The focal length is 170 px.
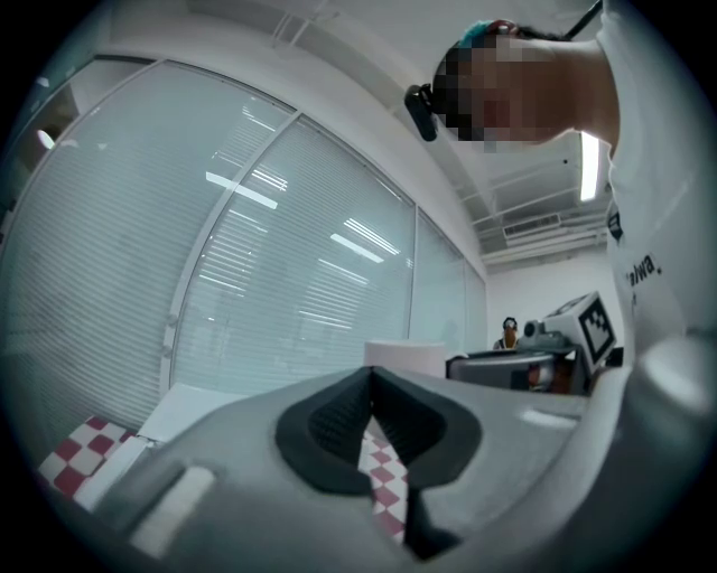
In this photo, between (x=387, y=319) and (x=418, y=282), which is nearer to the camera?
(x=387, y=319)

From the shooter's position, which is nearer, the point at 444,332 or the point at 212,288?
the point at 212,288

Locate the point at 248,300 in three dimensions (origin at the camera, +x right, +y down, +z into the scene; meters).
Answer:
(-0.411, 0.056, 0.548)

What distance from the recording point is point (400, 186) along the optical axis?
132.1 centimetres

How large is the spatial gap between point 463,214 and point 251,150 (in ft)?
9.460

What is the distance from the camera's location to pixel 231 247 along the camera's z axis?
52.9 cm

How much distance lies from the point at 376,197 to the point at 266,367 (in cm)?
118.3

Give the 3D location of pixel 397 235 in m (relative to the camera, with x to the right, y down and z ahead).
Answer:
(0.263, -0.363, 1.189)

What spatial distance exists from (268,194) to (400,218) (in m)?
0.951

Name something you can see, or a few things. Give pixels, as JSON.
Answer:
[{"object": "cup", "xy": [406, 357]}]

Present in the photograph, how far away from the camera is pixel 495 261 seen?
264.6 cm

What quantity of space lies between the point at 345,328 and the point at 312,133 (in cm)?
118.7

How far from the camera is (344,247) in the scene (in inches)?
34.17

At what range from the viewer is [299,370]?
628mm

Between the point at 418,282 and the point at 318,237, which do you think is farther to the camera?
the point at 418,282

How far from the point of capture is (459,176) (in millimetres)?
2158

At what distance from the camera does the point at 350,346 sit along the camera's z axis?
0.803 metres

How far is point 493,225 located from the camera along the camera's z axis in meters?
2.615
